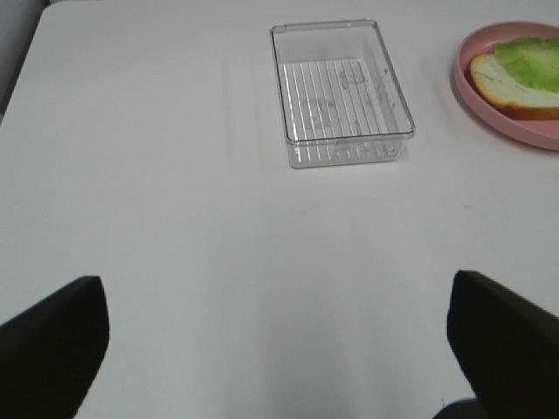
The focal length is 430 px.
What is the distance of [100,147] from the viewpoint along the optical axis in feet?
1.583

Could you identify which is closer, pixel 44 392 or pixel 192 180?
pixel 44 392

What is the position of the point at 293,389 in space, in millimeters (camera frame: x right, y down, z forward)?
(13, 155, 337)

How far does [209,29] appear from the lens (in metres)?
0.603

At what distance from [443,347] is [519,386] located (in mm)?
291

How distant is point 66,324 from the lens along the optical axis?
3.88 inches

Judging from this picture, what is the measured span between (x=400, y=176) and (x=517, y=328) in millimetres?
379

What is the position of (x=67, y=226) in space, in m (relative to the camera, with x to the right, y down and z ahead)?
(-0.205, 0.035, 0.424)

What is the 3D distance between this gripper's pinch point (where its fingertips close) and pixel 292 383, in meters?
0.250

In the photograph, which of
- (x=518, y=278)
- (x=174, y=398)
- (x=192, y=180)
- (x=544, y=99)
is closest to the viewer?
(x=174, y=398)

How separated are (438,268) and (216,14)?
0.460m

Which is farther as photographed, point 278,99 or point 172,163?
point 278,99

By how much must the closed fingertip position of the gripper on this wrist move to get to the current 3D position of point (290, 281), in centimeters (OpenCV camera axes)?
(1.2, 5.1, 27.0)

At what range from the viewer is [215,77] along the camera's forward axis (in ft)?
1.800

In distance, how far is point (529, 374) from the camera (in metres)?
0.088

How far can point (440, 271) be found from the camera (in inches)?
15.58

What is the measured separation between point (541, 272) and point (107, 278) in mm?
392

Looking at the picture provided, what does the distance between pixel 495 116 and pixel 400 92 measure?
0.112m

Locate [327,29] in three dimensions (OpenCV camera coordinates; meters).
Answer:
(0.061, -0.200, 0.538)

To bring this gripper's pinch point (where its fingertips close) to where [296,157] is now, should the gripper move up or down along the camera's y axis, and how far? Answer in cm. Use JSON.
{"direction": "up", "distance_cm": 6.6}

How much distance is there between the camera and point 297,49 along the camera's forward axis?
55.8cm

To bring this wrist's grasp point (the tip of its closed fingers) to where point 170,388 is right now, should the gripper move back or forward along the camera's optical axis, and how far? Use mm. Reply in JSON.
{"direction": "forward", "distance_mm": 218}

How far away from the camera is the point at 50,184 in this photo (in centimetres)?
45.3

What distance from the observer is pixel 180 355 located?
35.3 cm

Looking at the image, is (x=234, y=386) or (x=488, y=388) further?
(x=234, y=386)

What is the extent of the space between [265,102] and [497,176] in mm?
271

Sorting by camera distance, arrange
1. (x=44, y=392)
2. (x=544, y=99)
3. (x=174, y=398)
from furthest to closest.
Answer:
(x=544, y=99)
(x=174, y=398)
(x=44, y=392)
